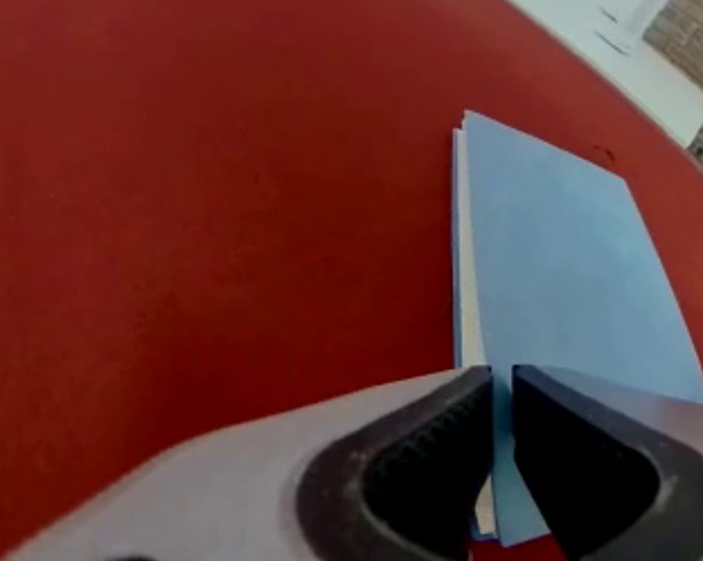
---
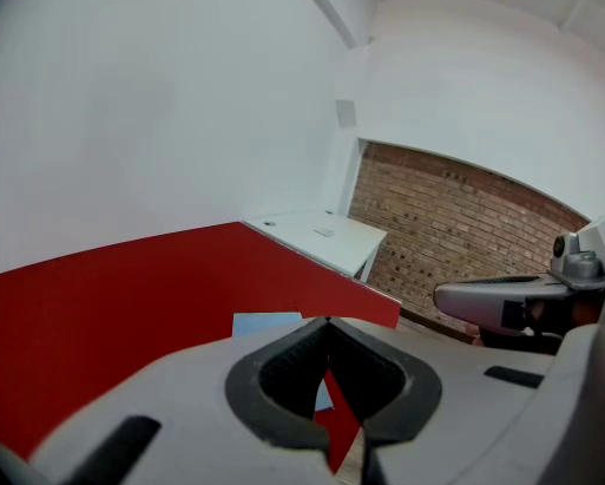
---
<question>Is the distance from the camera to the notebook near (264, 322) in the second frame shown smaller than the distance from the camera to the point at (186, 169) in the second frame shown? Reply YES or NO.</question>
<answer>YES</answer>
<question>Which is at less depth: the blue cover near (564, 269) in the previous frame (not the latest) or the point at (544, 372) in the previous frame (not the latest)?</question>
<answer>the point at (544, 372) in the previous frame (not the latest)</answer>
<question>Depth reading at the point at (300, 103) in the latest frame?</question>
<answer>0.875 m</answer>
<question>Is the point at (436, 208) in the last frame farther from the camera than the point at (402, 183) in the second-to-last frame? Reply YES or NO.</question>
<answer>YES</answer>
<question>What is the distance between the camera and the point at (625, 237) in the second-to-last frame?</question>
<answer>0.166 m</answer>
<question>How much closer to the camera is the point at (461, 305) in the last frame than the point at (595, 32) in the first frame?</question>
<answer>0.372 m</answer>
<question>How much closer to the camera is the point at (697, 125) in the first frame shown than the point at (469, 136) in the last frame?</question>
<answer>0.444 m</answer>
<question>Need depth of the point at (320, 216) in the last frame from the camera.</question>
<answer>1.305 m</answer>
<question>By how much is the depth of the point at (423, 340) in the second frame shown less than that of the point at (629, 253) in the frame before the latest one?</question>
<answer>0.097 m</answer>
